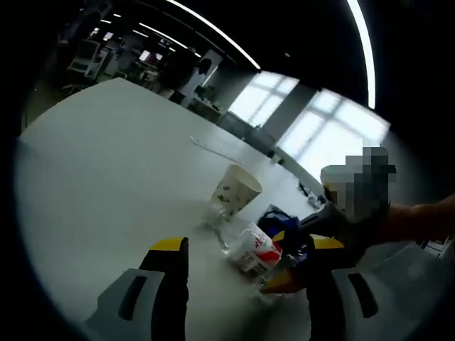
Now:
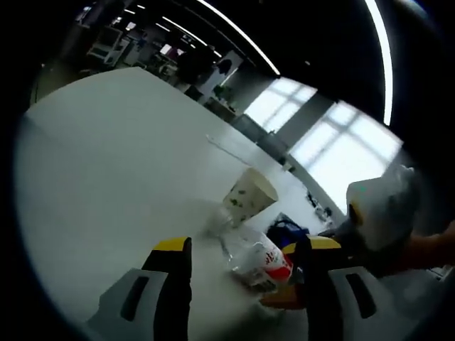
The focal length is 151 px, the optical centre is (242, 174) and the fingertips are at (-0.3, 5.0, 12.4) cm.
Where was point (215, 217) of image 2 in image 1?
[208, 212]
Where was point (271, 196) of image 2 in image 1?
[254, 189]
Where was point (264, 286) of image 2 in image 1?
[256, 270]
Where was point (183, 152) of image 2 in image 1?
[171, 157]
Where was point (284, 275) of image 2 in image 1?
[273, 258]
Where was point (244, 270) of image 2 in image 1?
[237, 256]
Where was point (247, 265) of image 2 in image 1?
[239, 251]
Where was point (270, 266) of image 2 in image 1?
[259, 249]
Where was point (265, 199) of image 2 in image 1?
[249, 193]
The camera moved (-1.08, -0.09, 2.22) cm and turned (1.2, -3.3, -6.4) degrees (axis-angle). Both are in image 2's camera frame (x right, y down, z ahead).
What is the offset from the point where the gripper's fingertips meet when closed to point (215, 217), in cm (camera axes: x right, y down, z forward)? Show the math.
Match in image 1: (208, 212)
Lens distortion: small
With the camera's turn undone = (208, 212) rotated by (-1.2, 3.3, 6.4) degrees = (213, 211)
Disparity in y = 211 - 217 = -6 px, too small to triangulate
Depth: about 19.1 cm
Right of the camera: about -3.5 cm
Down from the camera: about 5.6 cm
Offset = (right, down, depth) - fingertips = (-3.5, 5.6, 19.1) - (-0.3, 5.0, 12.4) = (-3.2, 0.6, 6.7) cm
Is that point where the fingertips would close? no
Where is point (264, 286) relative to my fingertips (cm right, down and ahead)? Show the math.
Match in image 1: (256, 270)
Lens distortion: too large to triangulate
Depth: about 13.1 cm
Right of the camera: about 2.4 cm
Down from the camera: about 12.3 cm
Offset = (right, down, depth) - fingertips = (2.4, 12.3, 13.1) - (-0.3, 5.0, 12.4) = (2.7, 7.3, 0.7) cm
Is that point where the fingertips would close? no
